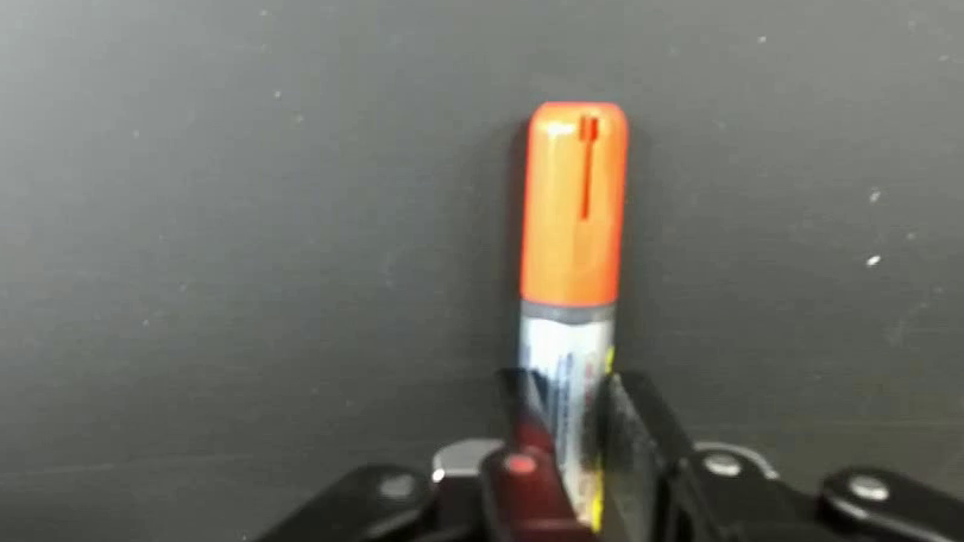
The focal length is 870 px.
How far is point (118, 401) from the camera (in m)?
0.183
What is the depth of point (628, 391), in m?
0.162
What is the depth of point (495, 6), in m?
0.164
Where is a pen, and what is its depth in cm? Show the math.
Pixel: (572, 212)
Opposite edges: (519, 310), (615, 316)
Apparent size = √((615 − 519)² + (316 − 310)²) = 96 px
Real size ≈ 1.9 cm
Distance = focal length × real size / apparent size = 870 × 1.9 / 96 = 17.2 cm
